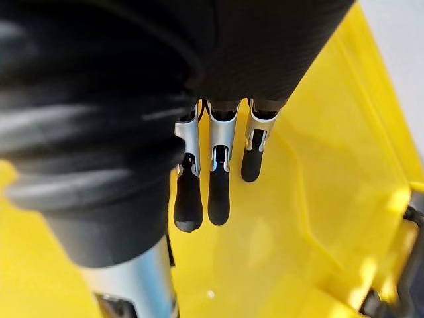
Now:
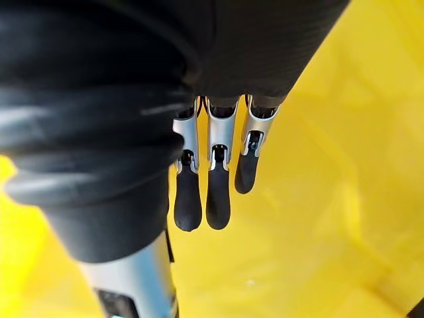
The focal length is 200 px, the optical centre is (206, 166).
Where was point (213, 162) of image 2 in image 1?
moved
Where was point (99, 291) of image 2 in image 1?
on the gripper
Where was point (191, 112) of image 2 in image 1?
on the gripper
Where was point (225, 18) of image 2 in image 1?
on the gripper
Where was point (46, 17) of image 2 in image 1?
on the gripper
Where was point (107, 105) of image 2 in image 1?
on the gripper
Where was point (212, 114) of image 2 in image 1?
on the gripper
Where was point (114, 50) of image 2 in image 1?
on the gripper
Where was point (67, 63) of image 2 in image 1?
on the gripper
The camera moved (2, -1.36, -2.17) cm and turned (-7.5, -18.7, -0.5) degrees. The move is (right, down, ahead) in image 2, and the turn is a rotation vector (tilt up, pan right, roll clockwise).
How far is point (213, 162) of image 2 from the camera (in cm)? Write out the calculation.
Same point in image 1: it moved, so can't triangulate
Depth by eye ≈ 12.3 cm
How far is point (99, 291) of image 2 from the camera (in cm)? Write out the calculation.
Same point in image 1: it moves with the camera, so can't triangulate
Depth by eye ≈ 7.4 cm
